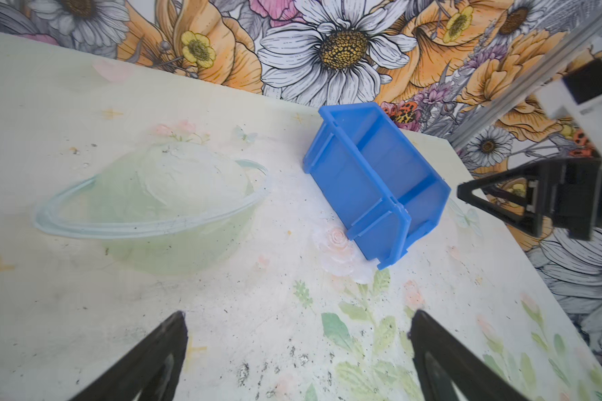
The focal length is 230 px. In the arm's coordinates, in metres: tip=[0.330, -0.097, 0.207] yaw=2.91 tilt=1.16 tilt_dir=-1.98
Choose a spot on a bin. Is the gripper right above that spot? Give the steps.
Bin: pixel (352, 176)
Spot straight below the gripper: (228, 363)
Gap right in the image ≈ 0.130 m
Gap up in the image ≈ 0.215 m
Image right, in the arm's axes = (cos(yaw), sin(yaw)) = (cos(2.91), sin(2.91)) = (-0.973, 0.230)
Image up, in the arm's axes = (-sin(yaw), cos(yaw)) = (-0.230, -0.973)
Move = gap right * image right + gap up * image up = 0.130 * (-0.973, 0.230) + 0.215 * (-0.230, -0.973) = (-0.176, -0.179) m
Goal = tip + move = (0.330, -0.097) + (-0.176, -0.179) = (0.154, -0.276) m
Distance to move = sqrt((-0.176)^2 + (-0.179)^2) = 0.251 m
Lined up (within 0.02 m)? 0.251 >= 0.02, so no
